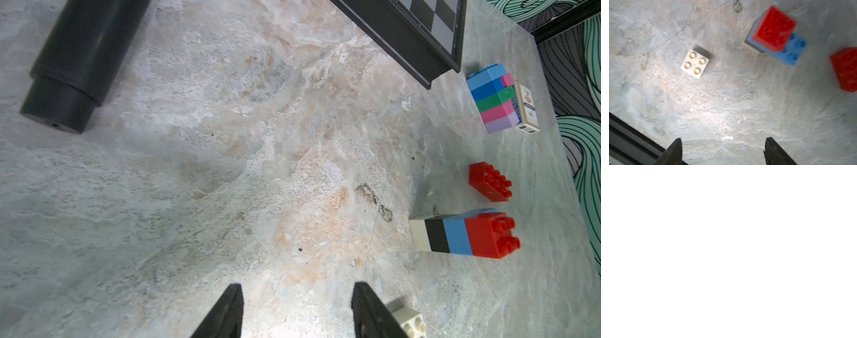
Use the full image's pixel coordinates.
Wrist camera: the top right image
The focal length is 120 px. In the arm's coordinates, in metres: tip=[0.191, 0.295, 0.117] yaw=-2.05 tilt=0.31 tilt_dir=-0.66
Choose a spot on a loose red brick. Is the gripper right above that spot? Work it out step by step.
Loose red brick: pixel (849, 69)
Where the gripper would land: (719, 96)
Gap right in the image ≈ 0.205 m
Gap up in the image ≈ 0.047 m
Image right, in the arm's axes = (cos(yaw), sin(yaw)) = (cos(-2.05), sin(-2.05)) = (-0.461, -0.887)
Image up, in the arm's axes = (-sin(yaw), cos(yaw)) = (0.887, -0.461)
Move = gap right · image right + gap up · image up = 0.205 · (-0.461, -0.887) + 0.047 · (0.887, -0.461) = (-0.053, -0.204) m
Target = tip + move = (0.191, 0.295) + (-0.053, -0.204) = (0.138, 0.091) m
Distance to move = √((-0.053)² + (-0.204)²) = 0.211 m
Lined up (within 0.02 m)? 0.211 ≥ 0.02, so no
